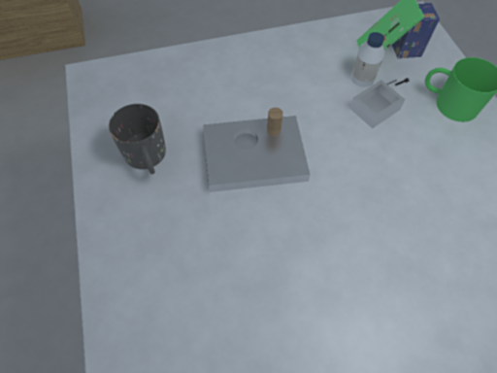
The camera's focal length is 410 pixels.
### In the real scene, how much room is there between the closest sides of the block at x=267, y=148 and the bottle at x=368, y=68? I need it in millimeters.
approx. 169 mm

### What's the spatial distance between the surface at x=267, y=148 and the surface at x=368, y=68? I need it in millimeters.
approx. 269 mm

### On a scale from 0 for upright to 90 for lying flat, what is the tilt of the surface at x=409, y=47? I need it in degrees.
approx. 0 deg

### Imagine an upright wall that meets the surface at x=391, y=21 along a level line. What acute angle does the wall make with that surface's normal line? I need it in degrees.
approx. 53 deg

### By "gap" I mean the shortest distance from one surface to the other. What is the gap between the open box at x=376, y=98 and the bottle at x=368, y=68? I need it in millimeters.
approx. 18 mm

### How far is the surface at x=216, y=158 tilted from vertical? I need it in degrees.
approx. 90 deg

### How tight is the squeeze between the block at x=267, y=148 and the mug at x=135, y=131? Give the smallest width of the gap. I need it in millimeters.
approx. 72 mm

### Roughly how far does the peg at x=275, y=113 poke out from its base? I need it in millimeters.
approx. 50 mm

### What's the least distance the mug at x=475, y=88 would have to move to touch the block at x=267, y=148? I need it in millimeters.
approx. 271 mm

